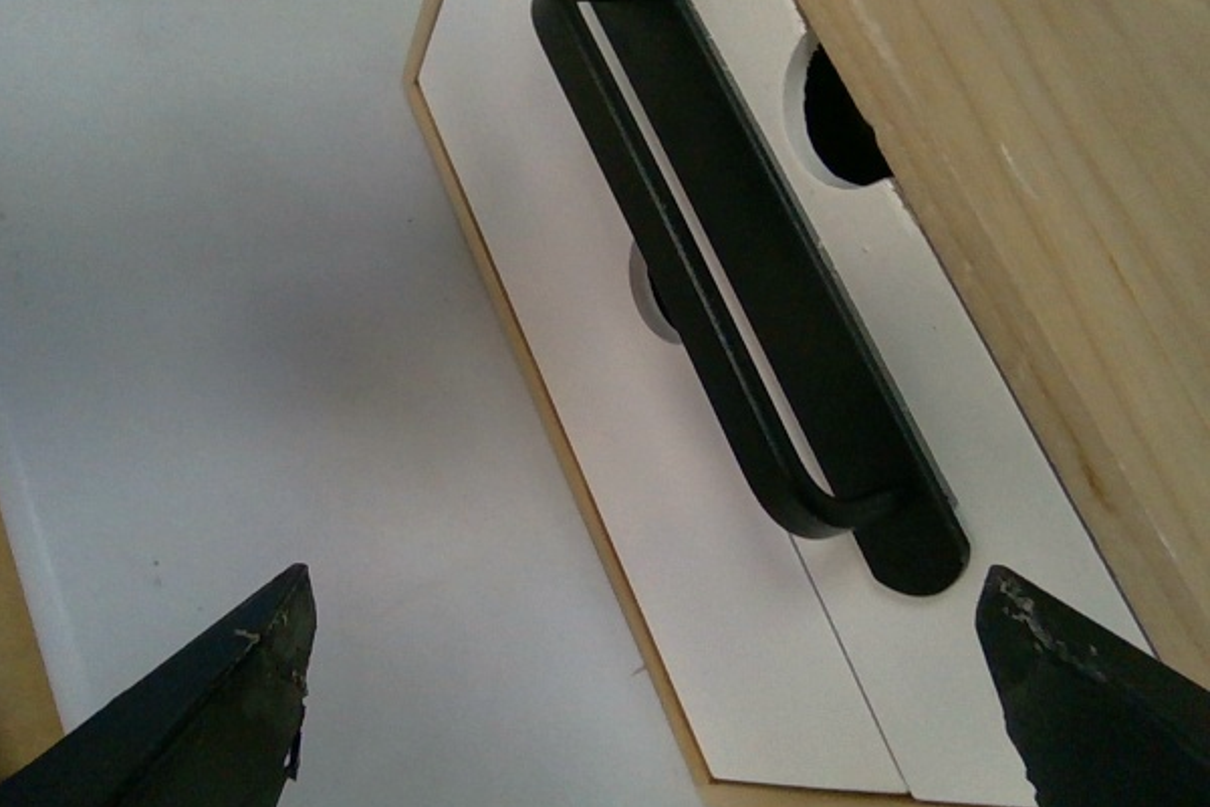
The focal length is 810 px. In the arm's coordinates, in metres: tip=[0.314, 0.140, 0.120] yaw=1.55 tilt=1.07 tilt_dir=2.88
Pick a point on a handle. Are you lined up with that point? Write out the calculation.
Handle: at (890, 497)
Spot straight below the gripper: (330, 739)
Error right in the image ≈ 0.087 m
Error up in the image ≈ 0.041 m
Image right, in the arm's axes = (cos(yaw), sin(yaw)) = (cos(1.55), sin(1.55)) = (0.021, 1.000)
Image up, in the arm's axes = (-sin(yaw), cos(yaw)) = (-1.000, 0.021)
Move = error right × image right + error up × image up = 0.087 × (0.021, 1.000) + 0.041 × (-1.000, 0.021) = (-0.039, 0.088) m
New position = tip + move = (0.314, 0.140) + (-0.039, 0.088) = (0.275, 0.228) m
Distance to move = √((-0.039)² + 0.088²) = 0.096 m
Lined up (within 0.02 m)? 0.096 ≥ 0.02, so no
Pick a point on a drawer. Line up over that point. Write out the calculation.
Drawer: at (803, 674)
Spot straight below the gripper: (330, 739)
Error right in the image ≈ 0.117 m
Error up in the image ≈ 0.015 m
Image right, in the arm's axes = (cos(yaw), sin(yaw)) = (cos(1.55), sin(1.55)) = (0.021, 1.000)
Image up, in the arm's axes = (-sin(yaw), cos(yaw)) = (-1.000, 0.021)
Move = error right × image right + error up × image up = 0.117 × (0.021, 1.000) + 0.015 × (-1.000, 0.021) = (-0.013, 0.117) m
New position = tip + move = (0.314, 0.140) + (-0.013, 0.117) = (0.301, 0.257) m
Distance to move = √((-0.013)² + 0.117²) = 0.118 m
Lined up to begin with (within 0.02 m)? 0.118 ≥ 0.02, so no
